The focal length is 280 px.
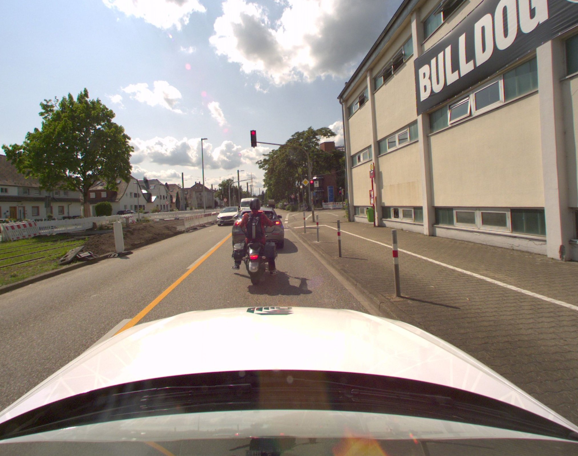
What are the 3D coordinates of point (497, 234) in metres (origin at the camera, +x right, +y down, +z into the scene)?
(5.19, 0.11, 7.52)

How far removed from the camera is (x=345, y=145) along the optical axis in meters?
18.3

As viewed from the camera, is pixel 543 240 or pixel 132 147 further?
pixel 132 147

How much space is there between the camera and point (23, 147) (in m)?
20.0

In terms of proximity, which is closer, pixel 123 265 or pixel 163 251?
pixel 123 265

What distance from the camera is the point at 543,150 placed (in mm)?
5944

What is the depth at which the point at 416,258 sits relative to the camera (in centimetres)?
672

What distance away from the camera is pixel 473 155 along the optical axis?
7.98m

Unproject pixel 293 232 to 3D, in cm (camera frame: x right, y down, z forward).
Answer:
(14, 22, 1507)

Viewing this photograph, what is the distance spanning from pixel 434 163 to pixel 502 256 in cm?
424

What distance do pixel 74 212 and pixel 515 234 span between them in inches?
2268

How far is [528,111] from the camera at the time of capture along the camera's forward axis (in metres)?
6.31

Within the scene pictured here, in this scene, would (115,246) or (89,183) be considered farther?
(89,183)

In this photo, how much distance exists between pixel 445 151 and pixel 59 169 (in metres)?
26.0

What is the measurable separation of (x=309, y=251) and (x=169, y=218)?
115ft

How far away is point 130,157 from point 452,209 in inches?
1100

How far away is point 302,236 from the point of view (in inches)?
483

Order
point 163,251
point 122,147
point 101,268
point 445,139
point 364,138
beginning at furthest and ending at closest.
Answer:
point 122,147
point 364,138
point 163,251
point 445,139
point 101,268

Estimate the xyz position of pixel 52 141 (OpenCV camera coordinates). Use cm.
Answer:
(-1663, -595, 1760)

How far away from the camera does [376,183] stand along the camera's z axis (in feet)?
47.0

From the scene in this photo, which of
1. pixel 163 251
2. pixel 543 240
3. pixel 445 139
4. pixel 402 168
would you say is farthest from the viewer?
pixel 402 168

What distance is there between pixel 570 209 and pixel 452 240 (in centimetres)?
319

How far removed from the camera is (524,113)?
20.9 feet
